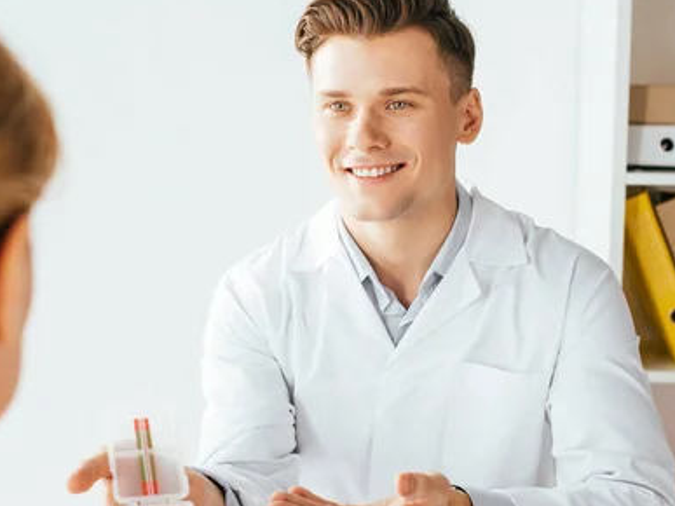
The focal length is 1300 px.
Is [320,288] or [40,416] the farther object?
[40,416]

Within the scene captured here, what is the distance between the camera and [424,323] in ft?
6.50

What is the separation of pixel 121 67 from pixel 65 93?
13 cm

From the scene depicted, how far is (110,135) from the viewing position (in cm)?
278

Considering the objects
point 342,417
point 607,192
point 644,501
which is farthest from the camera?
point 607,192

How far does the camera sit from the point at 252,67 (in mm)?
2753

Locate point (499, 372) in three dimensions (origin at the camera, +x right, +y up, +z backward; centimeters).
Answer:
(24, -18, -197)

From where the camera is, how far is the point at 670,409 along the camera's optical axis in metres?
2.82

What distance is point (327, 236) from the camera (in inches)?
83.0

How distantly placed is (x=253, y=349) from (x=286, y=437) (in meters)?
0.16

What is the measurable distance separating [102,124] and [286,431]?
1076 millimetres

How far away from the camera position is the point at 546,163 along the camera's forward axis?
2760mm

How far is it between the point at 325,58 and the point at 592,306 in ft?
1.84

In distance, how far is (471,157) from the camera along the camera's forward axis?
2761mm

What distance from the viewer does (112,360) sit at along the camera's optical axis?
2844 mm

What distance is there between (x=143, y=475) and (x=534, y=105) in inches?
61.3

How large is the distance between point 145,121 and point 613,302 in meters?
1.20

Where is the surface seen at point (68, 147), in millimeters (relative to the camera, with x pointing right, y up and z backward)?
(-571, 225, -2751)

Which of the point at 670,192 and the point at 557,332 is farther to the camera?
the point at 670,192

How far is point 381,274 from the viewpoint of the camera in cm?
210

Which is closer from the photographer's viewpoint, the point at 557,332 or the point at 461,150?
the point at 557,332

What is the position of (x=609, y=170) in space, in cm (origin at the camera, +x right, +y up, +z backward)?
(51, 16, -249)

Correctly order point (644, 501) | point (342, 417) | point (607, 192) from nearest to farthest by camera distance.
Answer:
1. point (644, 501)
2. point (342, 417)
3. point (607, 192)
